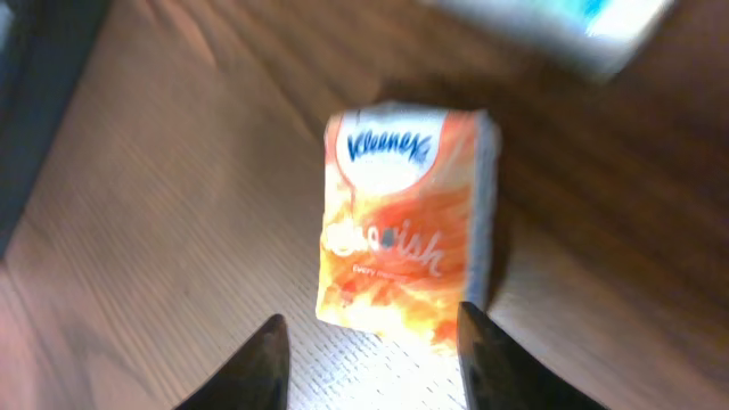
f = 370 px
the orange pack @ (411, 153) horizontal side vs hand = right
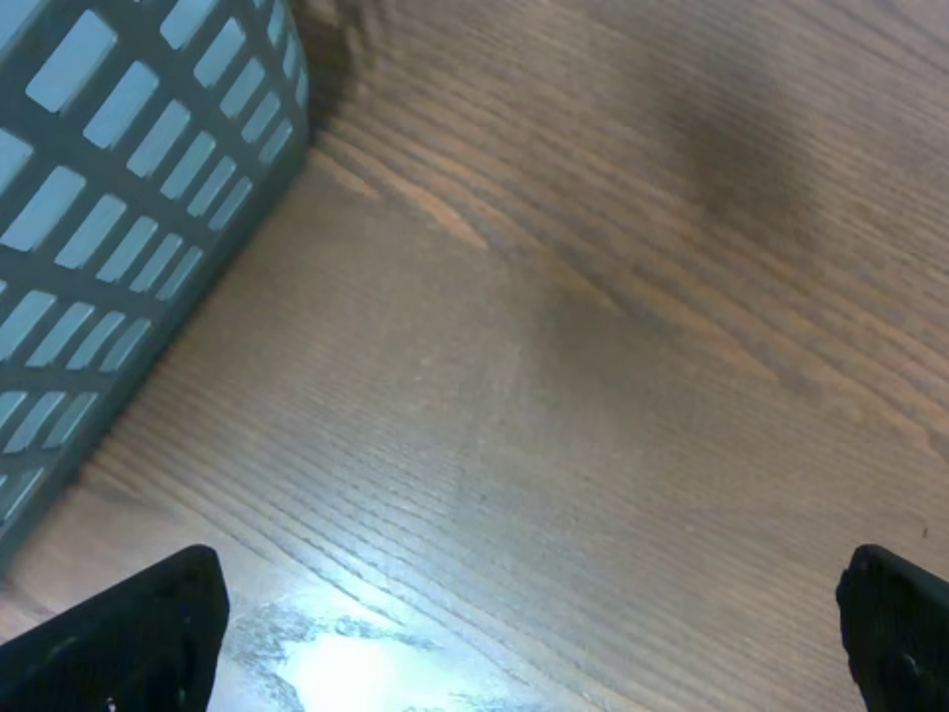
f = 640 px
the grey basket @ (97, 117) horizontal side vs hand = left
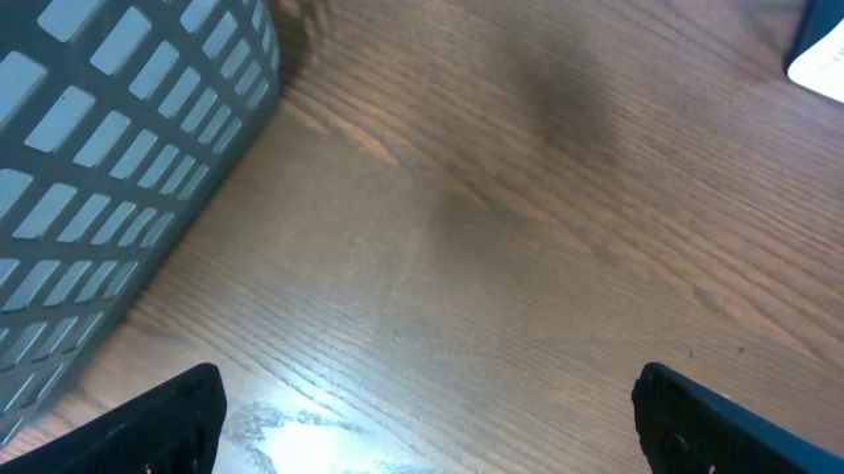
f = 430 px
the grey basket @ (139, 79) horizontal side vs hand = left
